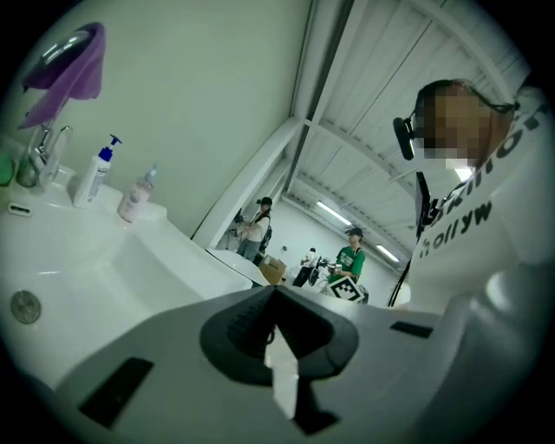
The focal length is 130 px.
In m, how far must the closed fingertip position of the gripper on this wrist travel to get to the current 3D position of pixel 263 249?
2.161

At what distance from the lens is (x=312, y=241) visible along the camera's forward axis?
13.327 feet

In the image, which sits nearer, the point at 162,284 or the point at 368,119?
the point at 162,284

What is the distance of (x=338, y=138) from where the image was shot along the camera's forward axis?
1.596 metres

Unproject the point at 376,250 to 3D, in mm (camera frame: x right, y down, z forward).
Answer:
(3609, 1006, 3866)

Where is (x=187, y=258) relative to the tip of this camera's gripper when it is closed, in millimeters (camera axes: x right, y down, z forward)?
(-282, 65, 253)

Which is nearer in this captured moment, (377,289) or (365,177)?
(365,177)

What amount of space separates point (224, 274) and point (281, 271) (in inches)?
107.16

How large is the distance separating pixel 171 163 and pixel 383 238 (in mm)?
4655

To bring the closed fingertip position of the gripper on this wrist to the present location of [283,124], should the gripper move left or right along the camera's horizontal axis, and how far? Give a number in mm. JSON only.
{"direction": "right", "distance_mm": 112}

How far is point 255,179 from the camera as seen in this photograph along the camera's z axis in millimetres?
1442

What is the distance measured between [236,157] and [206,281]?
1.153 metres

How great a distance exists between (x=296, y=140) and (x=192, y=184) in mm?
1890

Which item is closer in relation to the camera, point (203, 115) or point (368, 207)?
point (203, 115)

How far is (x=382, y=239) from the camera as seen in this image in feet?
10.699

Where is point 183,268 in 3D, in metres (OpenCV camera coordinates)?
(-0.252, 0.130, 0.310)

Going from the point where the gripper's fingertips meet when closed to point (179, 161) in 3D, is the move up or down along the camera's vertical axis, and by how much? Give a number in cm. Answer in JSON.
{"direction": "up", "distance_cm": 40.3}

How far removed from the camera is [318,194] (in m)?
3.357

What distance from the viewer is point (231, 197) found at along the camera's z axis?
1.349 m

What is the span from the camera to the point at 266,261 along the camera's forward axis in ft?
9.643

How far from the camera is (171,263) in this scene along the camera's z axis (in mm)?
292

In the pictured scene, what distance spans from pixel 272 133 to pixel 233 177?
0.774 m

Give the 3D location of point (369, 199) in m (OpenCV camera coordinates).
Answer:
(2.177, -0.517, 2.573)

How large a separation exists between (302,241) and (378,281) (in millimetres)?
3452

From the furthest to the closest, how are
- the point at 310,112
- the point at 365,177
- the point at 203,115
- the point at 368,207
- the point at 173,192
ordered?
the point at 368,207
the point at 365,177
the point at 310,112
the point at 173,192
the point at 203,115

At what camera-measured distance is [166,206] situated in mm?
714

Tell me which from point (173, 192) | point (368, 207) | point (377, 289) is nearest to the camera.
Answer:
point (173, 192)
